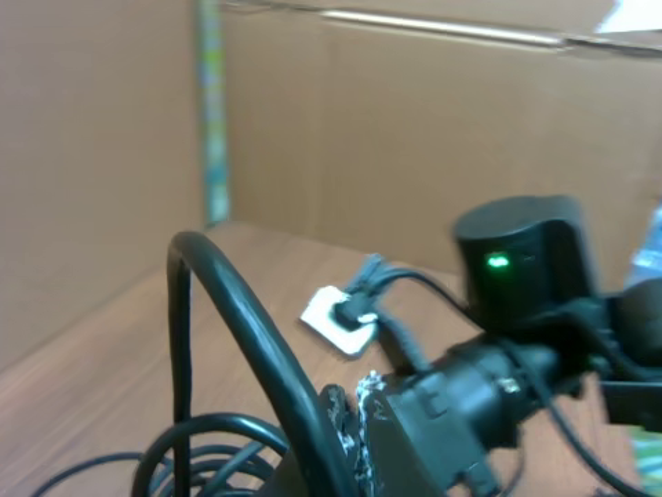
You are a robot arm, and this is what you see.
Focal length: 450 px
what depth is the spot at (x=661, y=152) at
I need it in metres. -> 0.648 metres
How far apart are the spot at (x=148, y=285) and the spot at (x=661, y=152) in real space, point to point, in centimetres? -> 86.1 centimetres
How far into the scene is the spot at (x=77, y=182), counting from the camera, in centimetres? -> 65.6 centimetres
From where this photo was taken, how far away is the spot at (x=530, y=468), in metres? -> 0.517 metres
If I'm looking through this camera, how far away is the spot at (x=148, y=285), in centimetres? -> 80.0 centimetres
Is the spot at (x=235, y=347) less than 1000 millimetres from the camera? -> Yes
